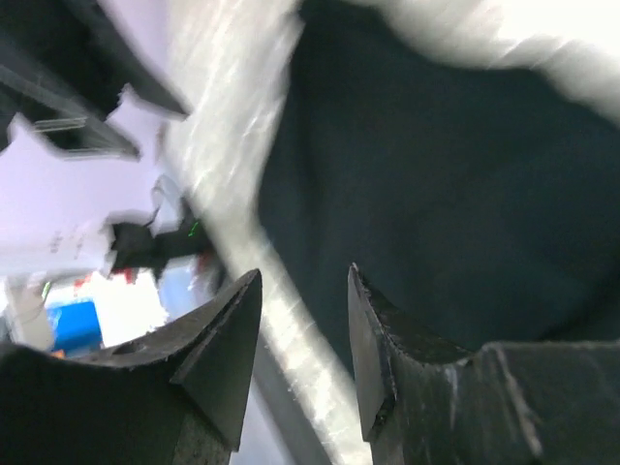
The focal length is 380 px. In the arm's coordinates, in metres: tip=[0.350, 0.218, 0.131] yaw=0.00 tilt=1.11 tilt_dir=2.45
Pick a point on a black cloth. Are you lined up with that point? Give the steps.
Black cloth: at (466, 184)
Spot straight below the gripper: (481, 235)
Error right in the picture: about -0.012 m
Error up in the picture: about 0.026 m
Picture right, in the arm's axes = (cos(yaw), sin(yaw)) = (cos(0.00), sin(0.00)) = (1.000, 0.000)
Picture up, in the arm's axes = (-sin(yaw), cos(yaw)) = (0.000, 1.000)
Move = error right * picture right + error up * picture up = -0.012 * (1.000, 0.000) + 0.026 * (0.000, 1.000) = (-0.012, 0.026) m
Goal = tip + move = (0.350, 0.218) + (-0.012, 0.026) = (0.338, 0.244) m
Distance to move = sqrt((-0.012)^2 + 0.026^2) = 0.029 m
Lined up (within 0.02 m)? 0.029 >= 0.02, so no
